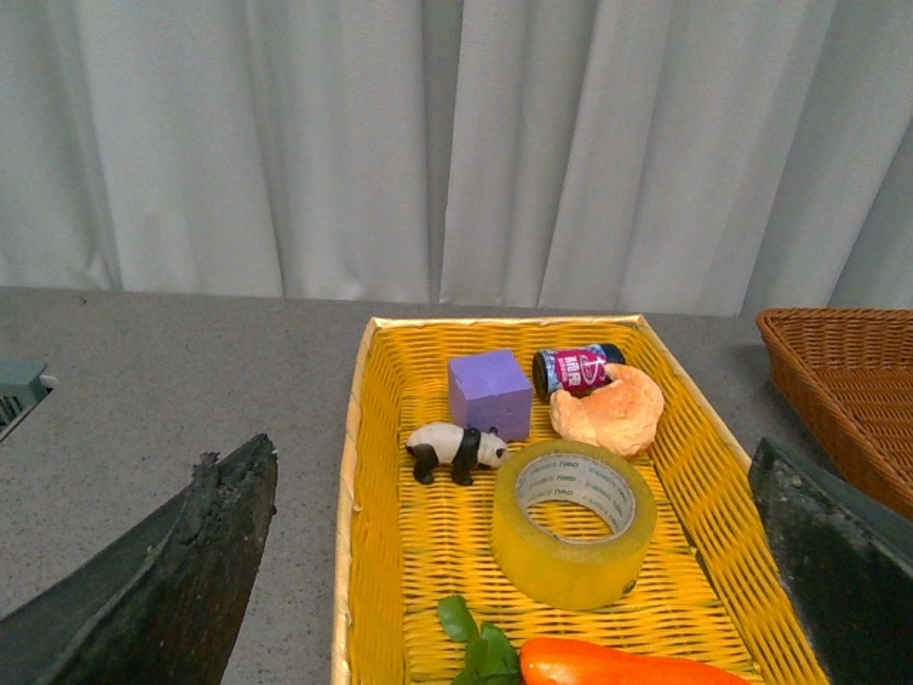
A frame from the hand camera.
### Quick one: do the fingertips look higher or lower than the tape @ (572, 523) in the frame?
higher

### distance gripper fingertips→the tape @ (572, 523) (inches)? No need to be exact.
14

